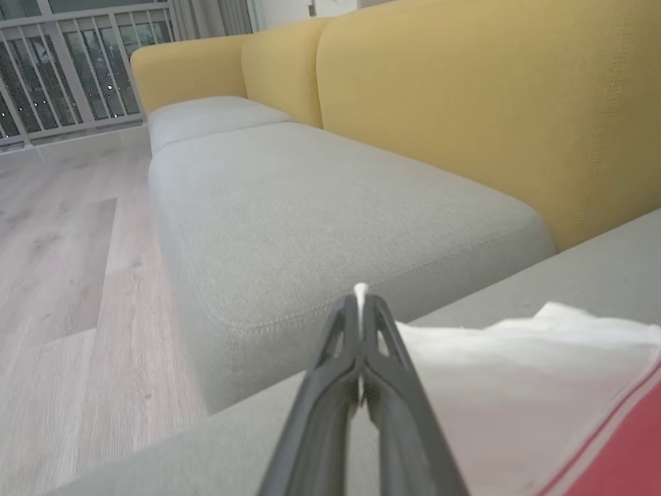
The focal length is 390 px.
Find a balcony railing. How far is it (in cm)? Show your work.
Pixel: (5, 82)
Opposite edges: (23, 18), (42, 138)
Size in pixels = sqrt((42 - 23)^2 + (138 - 18)^2) = 121 px
Real size: about 85.7 cm
Distance = focal length * real size / size in pixels = 390 * 85.7 / 121 = 276.2 cm
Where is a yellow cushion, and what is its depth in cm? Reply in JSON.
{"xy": [531, 80], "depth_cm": 61.4}
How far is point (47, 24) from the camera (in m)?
2.73
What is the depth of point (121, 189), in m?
2.09
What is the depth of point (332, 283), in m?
0.47
